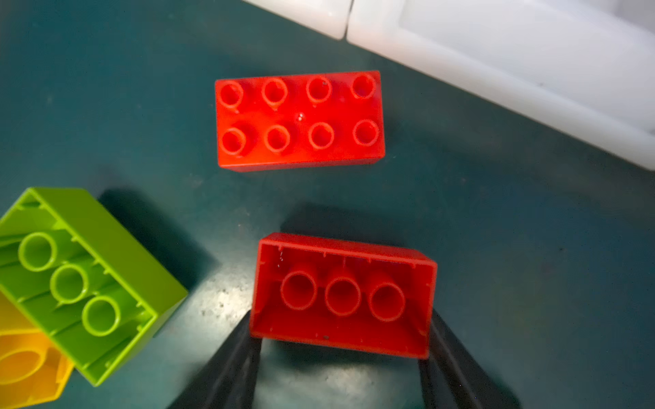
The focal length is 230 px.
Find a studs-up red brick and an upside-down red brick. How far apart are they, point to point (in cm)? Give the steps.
Studs-up red brick: at (299, 119), depth ≈ 8.8 cm
Upside-down red brick: at (343, 293), depth ≈ 8.5 cm
Offset across the image ≈ 6.4 cm
Depth offset = 8.8 − 8.5 = 0.3 cm
Distance = √(offset across the image² + depth offset²) = √(6.4² + 0.3²) = 6.4 cm
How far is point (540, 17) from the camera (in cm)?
7.5
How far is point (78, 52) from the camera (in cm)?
10.9
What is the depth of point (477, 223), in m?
0.108
